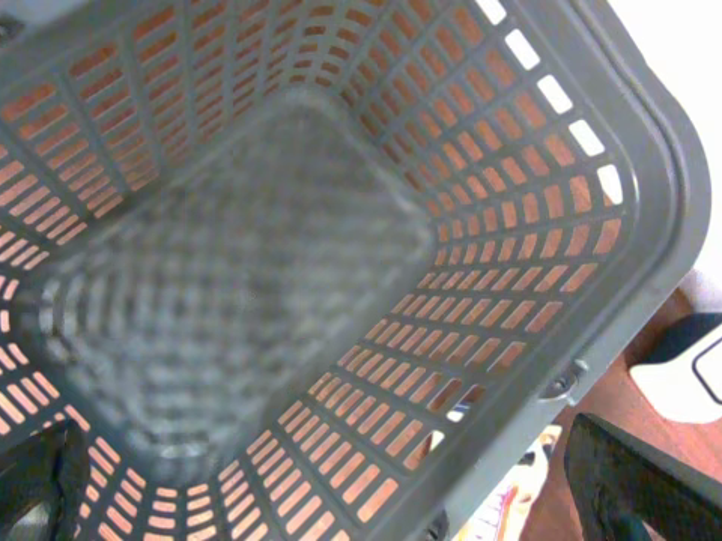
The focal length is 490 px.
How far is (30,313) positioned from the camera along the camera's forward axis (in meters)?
0.38

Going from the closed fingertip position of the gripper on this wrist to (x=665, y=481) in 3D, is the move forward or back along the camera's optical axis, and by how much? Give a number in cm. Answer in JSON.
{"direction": "back", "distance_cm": 2.1}

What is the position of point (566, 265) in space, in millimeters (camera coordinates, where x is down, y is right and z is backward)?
(-3, 135, -332)

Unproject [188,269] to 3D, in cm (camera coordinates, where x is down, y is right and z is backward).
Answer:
(-0.1, -15.5, -43.1)

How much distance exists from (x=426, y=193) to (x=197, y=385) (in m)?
0.28

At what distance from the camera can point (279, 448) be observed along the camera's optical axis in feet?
1.26

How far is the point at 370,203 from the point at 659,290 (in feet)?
0.92

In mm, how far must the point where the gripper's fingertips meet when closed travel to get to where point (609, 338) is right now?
213

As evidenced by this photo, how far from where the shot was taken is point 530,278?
35.0 centimetres

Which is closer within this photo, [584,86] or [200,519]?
[584,86]

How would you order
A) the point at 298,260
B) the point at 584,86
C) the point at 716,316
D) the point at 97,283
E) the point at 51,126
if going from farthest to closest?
the point at 716,316
the point at 298,260
the point at 97,283
the point at 584,86
the point at 51,126

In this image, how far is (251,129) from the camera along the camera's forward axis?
1.503ft

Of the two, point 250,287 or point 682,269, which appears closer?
point 682,269

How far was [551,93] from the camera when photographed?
1.047ft

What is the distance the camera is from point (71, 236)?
1.244ft

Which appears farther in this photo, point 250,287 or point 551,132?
point 250,287

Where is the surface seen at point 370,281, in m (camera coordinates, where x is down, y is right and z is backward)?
(0.011, 0.009, -0.487)

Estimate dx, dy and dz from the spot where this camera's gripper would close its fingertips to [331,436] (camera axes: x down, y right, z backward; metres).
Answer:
(0.084, -0.014, -0.250)

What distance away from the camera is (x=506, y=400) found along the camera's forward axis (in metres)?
0.26

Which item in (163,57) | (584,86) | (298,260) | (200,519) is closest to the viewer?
(163,57)

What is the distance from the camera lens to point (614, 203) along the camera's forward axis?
1.059ft

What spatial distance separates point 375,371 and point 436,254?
0.16 m

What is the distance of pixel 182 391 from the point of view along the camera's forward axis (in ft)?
1.38

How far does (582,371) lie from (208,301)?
12.22 inches

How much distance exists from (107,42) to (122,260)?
0.23 metres

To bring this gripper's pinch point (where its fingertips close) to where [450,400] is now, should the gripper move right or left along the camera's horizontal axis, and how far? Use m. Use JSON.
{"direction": "right", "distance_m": 0.059}

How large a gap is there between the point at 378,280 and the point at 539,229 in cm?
16.8
